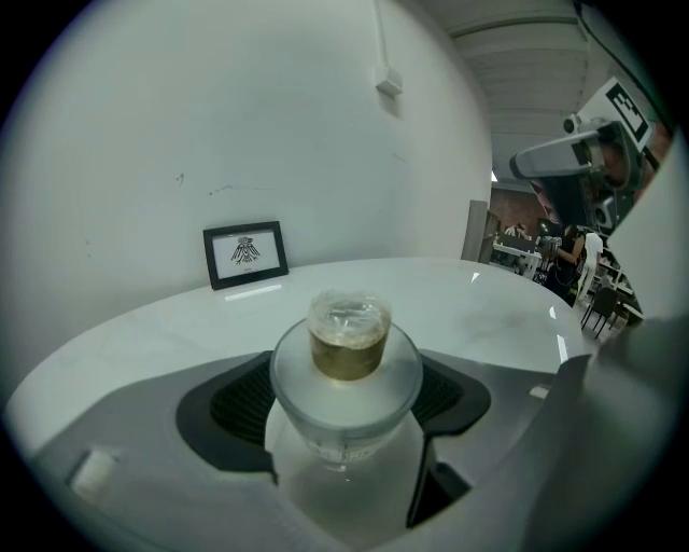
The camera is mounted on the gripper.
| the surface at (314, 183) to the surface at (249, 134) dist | 17.8 cm |
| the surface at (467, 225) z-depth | 106.4 cm |
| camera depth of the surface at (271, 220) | 32.0 cm |
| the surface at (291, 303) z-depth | 23.8 cm |
